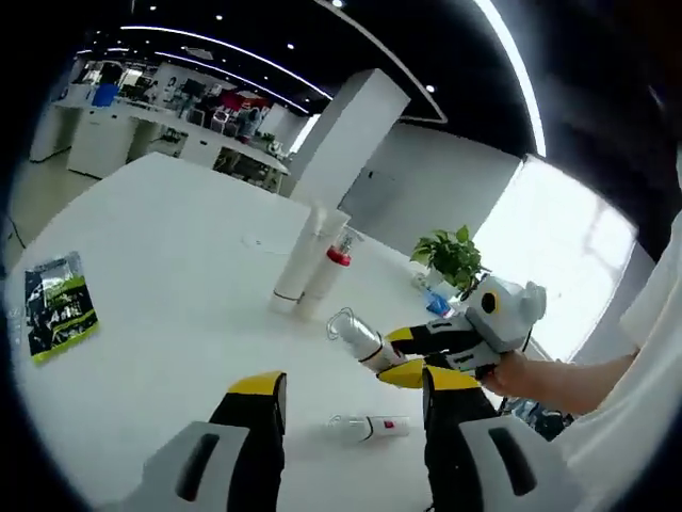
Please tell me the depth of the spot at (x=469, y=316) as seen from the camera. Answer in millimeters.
roughly 244 millimeters
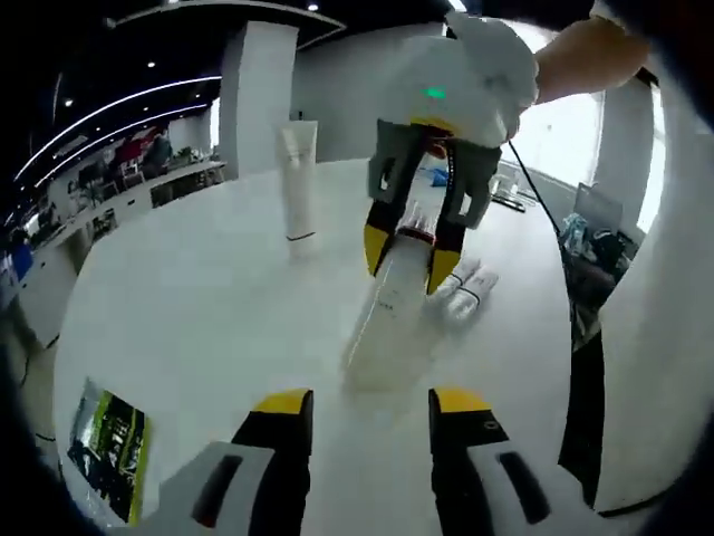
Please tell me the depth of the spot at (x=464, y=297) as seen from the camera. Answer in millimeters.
roughly 287 millimeters
